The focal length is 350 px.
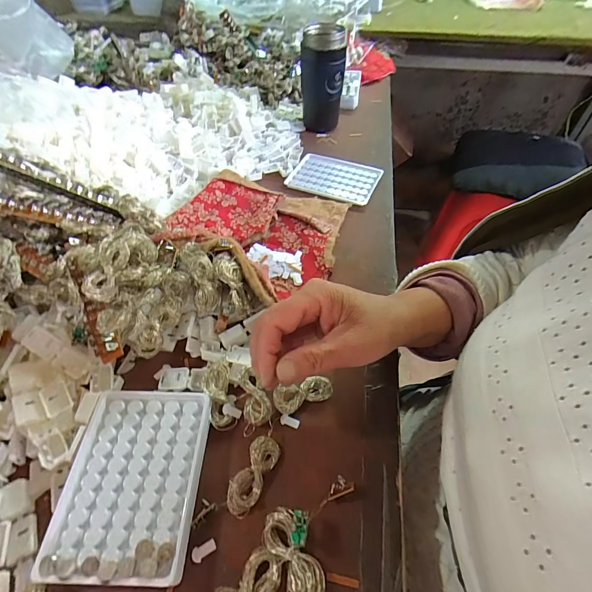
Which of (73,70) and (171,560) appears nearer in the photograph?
(171,560)

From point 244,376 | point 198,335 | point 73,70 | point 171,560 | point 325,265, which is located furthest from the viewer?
point 73,70

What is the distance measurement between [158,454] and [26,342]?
0.149 m

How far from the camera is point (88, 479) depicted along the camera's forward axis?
268 millimetres

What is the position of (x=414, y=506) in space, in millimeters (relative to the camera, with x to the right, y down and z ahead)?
(106, 189, 315)

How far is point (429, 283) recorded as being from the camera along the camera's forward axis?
1.035 ft

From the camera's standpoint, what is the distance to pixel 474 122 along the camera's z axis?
170.8 cm

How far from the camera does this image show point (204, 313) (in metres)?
0.359

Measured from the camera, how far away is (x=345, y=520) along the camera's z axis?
26.7cm

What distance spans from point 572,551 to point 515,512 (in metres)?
0.029

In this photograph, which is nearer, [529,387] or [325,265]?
[529,387]

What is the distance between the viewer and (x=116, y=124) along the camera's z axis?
51.3cm

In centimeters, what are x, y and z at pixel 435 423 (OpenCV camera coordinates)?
(14.4, 13.1, 36.4)

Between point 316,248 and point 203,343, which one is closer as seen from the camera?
point 203,343

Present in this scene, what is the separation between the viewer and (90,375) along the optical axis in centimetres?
32.0

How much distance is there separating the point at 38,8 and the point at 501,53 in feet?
3.659

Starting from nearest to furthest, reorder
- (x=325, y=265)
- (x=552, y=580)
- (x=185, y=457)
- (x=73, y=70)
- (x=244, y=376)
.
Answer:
1. (x=552, y=580)
2. (x=185, y=457)
3. (x=244, y=376)
4. (x=325, y=265)
5. (x=73, y=70)

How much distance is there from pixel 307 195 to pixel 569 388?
403 millimetres

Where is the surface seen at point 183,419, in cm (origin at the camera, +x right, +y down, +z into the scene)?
(-9.5, 10.4, 29.6)

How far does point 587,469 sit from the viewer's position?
168 mm

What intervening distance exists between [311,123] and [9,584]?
0.689m

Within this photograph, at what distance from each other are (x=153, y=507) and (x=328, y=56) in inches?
24.73

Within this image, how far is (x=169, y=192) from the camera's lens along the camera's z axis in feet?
1.651
